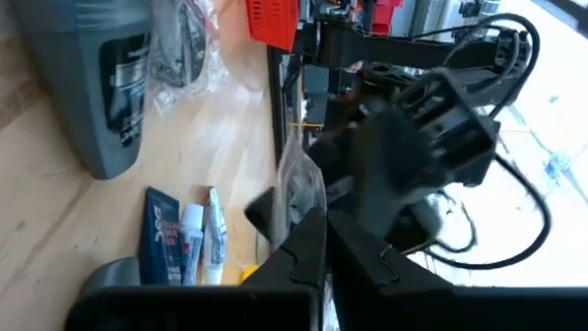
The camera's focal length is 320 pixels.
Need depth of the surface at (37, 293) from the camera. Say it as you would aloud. thirteen centimetres
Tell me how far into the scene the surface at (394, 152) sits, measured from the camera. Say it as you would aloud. seventeen centimetres
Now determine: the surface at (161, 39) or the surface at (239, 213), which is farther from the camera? the surface at (239, 213)
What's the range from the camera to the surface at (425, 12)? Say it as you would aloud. three hundred eighteen centimetres
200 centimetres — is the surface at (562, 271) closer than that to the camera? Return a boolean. false
